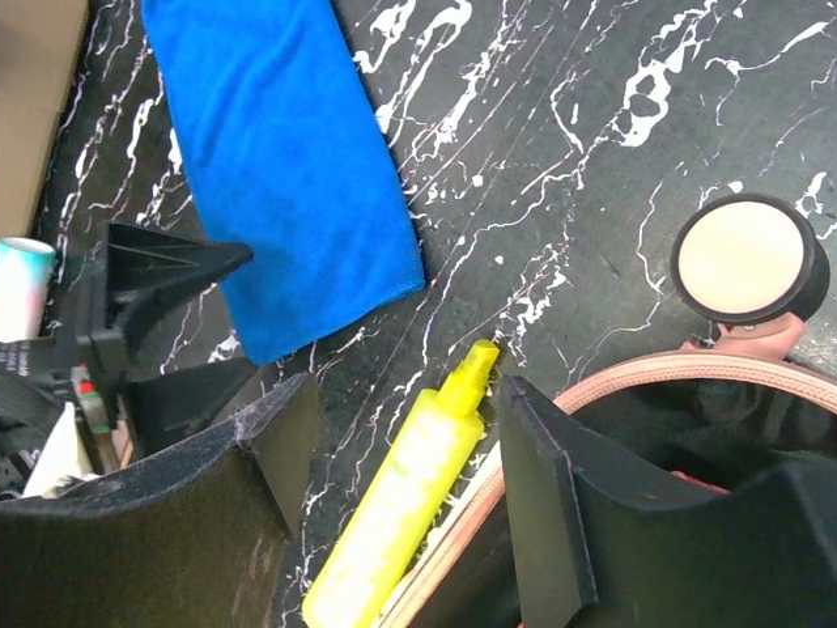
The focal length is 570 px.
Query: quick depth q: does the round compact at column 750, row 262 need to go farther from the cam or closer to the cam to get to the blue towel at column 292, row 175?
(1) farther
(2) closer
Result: 1
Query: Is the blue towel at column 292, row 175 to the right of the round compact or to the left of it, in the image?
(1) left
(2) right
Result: 1
